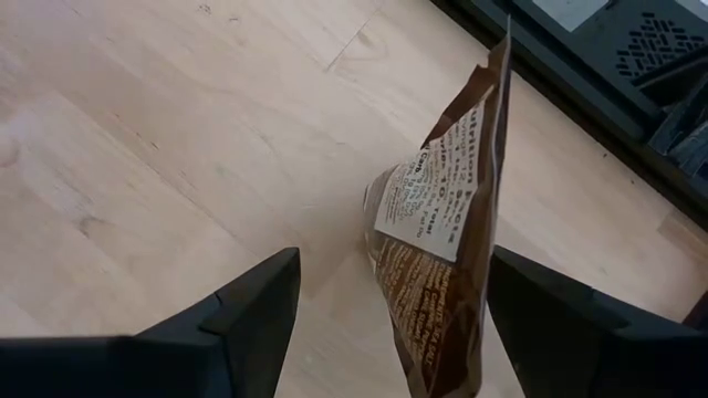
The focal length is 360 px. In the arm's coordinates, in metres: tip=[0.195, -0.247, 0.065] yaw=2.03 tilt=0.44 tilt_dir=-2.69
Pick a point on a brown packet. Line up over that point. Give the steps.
Brown packet: pixel (431, 198)
Where the gripper would land: (389, 261)
Gap right in the image ≈ 0.010 m
Gap up in the image ≈ 0.017 m
Image right, in the arm's axes = (cos(yaw), sin(yaw)) = (cos(2.03), sin(2.03)) = (-0.443, 0.896)
Image up, in the arm's axes = (-sin(yaw), cos(yaw)) = (-0.896, -0.443)
Move = gap right × image right + gap up × image up = 0.010 × (-0.443, 0.896) + 0.017 × (-0.896, -0.443) = (-0.020, 0.001) m
Goal = tip + move = (0.195, -0.247) + (-0.020, 0.001) = (0.175, -0.246) m
Length of the move = √((-0.020)² + 0.001²) = 0.02002 m
Lined up before the move (within 0.02 m)? 0.02002 ≥ 0.02, so no
